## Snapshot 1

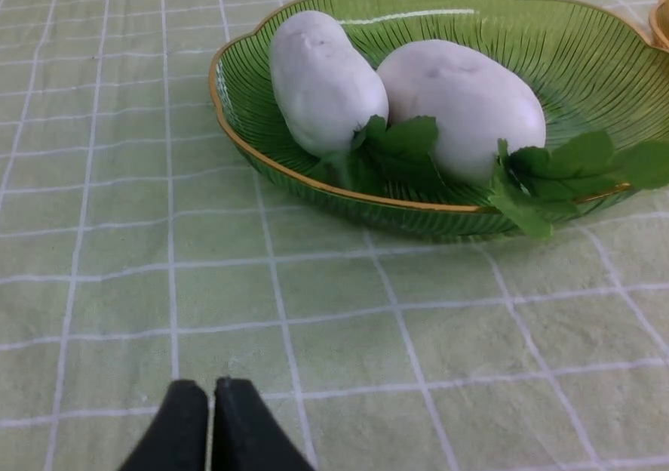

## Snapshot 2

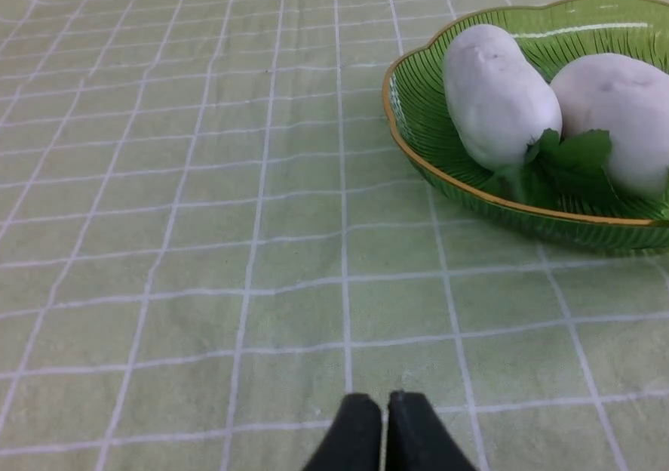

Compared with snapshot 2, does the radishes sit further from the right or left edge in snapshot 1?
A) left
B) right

B

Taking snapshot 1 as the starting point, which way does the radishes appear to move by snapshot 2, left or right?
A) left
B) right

B

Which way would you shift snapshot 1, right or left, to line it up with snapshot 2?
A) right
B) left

A

